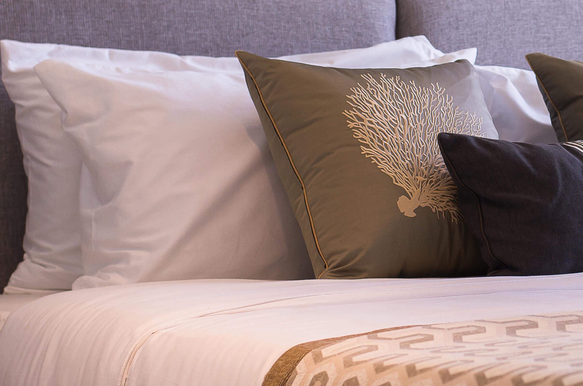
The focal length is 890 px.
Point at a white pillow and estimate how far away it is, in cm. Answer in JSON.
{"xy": [174, 175], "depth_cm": 168.4}
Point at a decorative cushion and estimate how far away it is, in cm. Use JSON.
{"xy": [372, 163], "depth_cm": 162.1}
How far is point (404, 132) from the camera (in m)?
1.67
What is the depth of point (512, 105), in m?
2.13
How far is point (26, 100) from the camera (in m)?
1.87
